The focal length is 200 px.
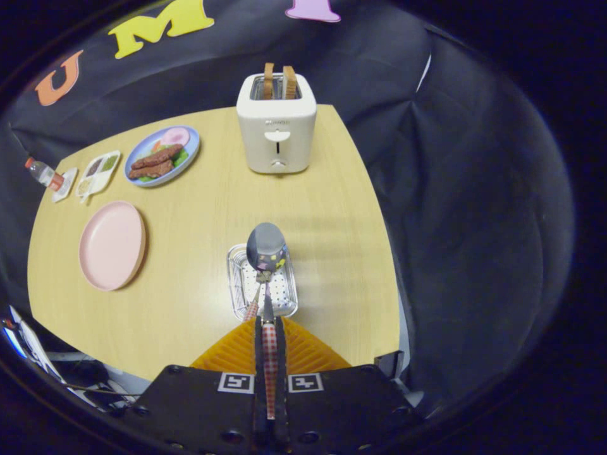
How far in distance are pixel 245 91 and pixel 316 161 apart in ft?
0.752

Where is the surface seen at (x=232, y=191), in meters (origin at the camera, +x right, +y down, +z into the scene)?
(-0.136, -0.083, 0.376)

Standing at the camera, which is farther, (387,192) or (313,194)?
(387,192)

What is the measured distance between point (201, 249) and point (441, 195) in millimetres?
753

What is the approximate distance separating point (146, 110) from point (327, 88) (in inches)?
25.78

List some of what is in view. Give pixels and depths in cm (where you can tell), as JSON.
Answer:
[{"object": "steel spoon", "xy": [266, 248], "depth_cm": 16.6}, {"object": "wire cutlery holder", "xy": [238, 287]}, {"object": "wooden table", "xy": [333, 221], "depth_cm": 37.3}]

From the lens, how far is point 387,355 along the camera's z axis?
10.66 inches

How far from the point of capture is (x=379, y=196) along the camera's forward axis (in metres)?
0.977

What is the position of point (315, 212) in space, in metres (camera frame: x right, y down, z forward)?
(0.022, -0.033, 0.376)

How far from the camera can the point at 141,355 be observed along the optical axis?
20.6 cm

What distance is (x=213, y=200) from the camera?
0.363 meters

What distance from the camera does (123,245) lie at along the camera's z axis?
28.9 cm

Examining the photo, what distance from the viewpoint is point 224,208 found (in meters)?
0.359

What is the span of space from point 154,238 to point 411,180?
2.890 feet

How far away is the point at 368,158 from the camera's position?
877 mm

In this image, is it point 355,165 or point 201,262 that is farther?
point 355,165

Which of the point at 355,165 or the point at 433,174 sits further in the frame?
the point at 433,174

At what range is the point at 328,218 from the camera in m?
0.374
